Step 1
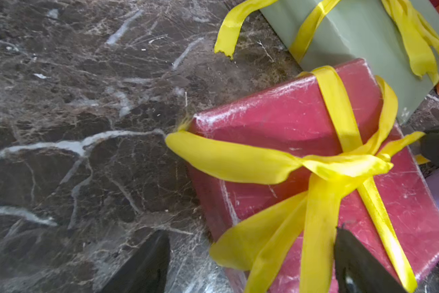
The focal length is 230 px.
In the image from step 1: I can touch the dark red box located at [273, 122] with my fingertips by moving 1.2 centimeters to the right, 2.7 centimeters up and 4.8 centimeters forward.
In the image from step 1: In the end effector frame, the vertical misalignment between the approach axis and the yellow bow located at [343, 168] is 1.7 centimeters up.
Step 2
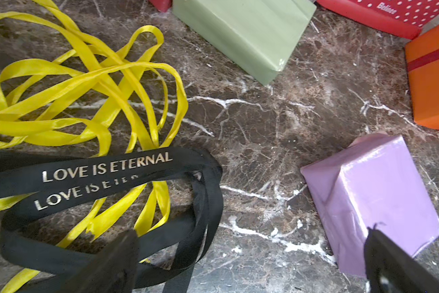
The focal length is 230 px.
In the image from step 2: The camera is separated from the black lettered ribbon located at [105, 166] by 24.0 centimeters.
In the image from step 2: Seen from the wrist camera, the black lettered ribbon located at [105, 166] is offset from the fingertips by 15.5 centimeters to the left.
